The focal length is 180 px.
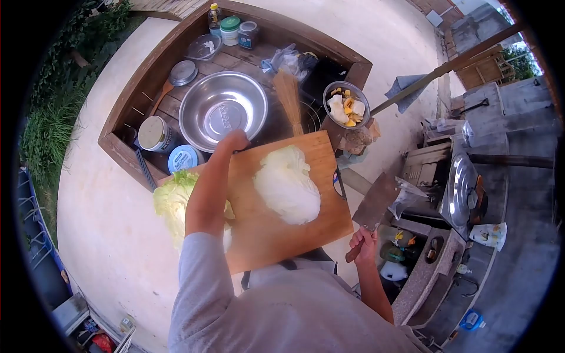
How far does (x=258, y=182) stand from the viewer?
509 mm

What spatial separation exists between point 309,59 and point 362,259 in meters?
0.809

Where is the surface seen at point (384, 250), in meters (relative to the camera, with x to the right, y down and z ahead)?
(0.988, 0.839, 1.727)

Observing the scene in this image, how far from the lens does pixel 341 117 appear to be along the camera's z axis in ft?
1.890

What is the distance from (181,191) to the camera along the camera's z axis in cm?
40.5

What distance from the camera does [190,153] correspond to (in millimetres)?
548

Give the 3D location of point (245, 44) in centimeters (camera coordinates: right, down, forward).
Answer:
(-26.8, -69.5, 74.6)

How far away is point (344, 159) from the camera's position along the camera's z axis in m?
1.227

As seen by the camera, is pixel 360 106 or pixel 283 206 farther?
pixel 360 106

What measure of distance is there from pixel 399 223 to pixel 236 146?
1754 mm

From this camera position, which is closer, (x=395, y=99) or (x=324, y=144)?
(x=324, y=144)

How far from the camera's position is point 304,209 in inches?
19.09

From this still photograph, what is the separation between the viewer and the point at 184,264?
20.9 centimetres

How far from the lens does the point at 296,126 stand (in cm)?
68.7

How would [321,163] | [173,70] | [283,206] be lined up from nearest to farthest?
[283,206] < [321,163] < [173,70]

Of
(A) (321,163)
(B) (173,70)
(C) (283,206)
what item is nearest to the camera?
(C) (283,206)

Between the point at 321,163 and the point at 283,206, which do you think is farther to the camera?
the point at 321,163

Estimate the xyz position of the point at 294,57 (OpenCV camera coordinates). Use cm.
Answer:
(-0.8, -54.1, 70.6)

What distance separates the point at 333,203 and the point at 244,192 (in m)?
0.286

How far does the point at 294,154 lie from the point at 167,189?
0.368 metres

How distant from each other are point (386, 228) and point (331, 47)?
156.2cm

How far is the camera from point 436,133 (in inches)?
61.76

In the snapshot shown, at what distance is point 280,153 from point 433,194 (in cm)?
130.1
